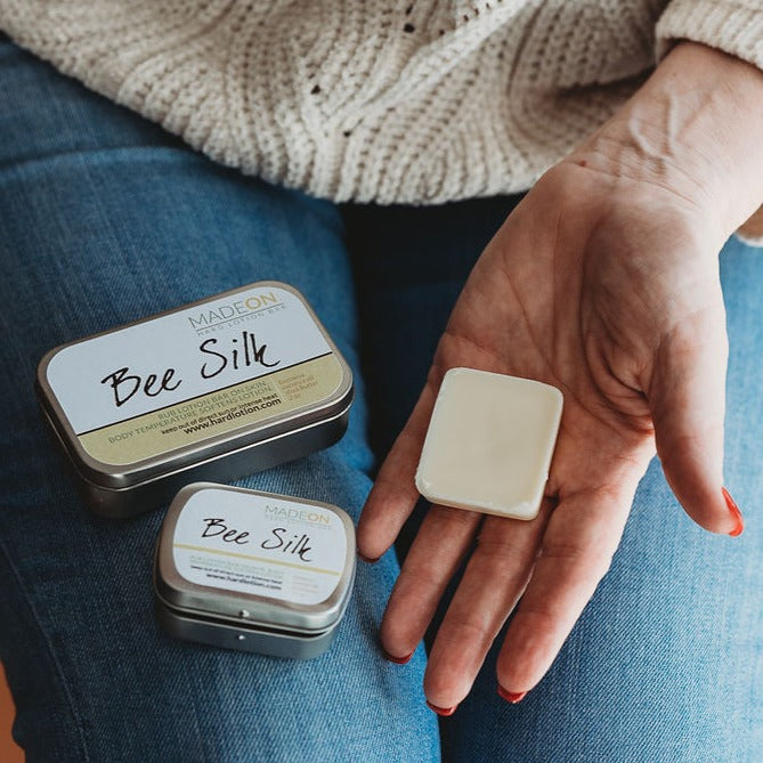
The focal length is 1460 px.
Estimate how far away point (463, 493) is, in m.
0.44
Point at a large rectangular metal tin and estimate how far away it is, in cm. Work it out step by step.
Position in the image: (204, 453)
Endpoints: (70, 467), (350, 400)
Size in the image = √((350 - 70)² + (467 - 400)²) = 288 px
Actual size ≈ 8.8 cm
Depth = focal length × actual size / size in the image = 1460 × 8.8 / 288 = 44.6 cm
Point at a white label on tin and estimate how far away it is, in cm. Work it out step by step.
Position in the image: (184, 356)
Endpoints: (56, 395), (311, 319)
Size in the image = √((311 - 56)² + (395 - 319)²) = 266 px
Actual size ≈ 8.4 cm
Depth = focal length × actual size / size in the image = 1460 × 8.4 / 266 = 46.1 cm
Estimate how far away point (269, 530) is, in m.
0.43
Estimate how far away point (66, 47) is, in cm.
51.0
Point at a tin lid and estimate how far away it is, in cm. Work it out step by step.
Position in the image: (193, 383)
Endpoints: (49, 420), (337, 349)
Size in the image = √((337 - 49)² + (420 - 349)²) = 297 px
Actual size ≈ 9.2 cm
Depth = focal length × actual size / size in the image = 1460 × 9.2 / 297 = 45.2 cm
